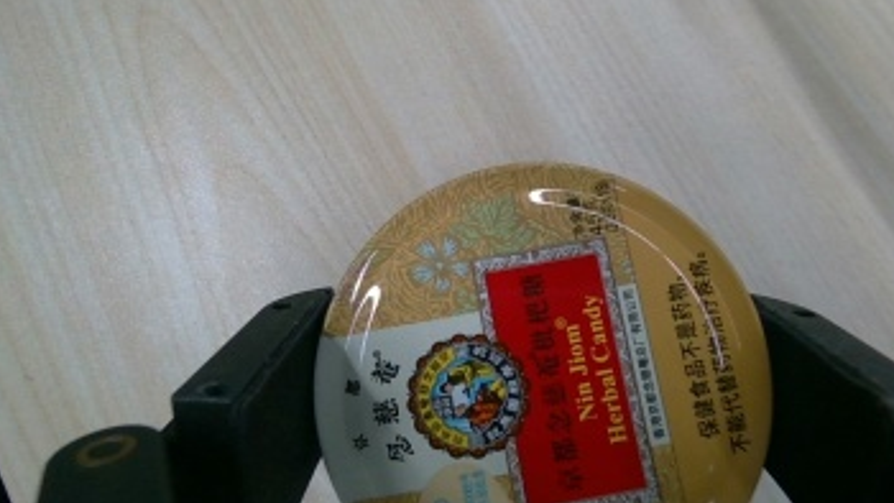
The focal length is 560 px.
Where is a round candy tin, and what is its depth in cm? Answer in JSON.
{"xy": [542, 379], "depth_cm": 8.3}
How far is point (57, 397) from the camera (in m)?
0.11
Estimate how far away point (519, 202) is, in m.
0.09
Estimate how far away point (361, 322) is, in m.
0.08
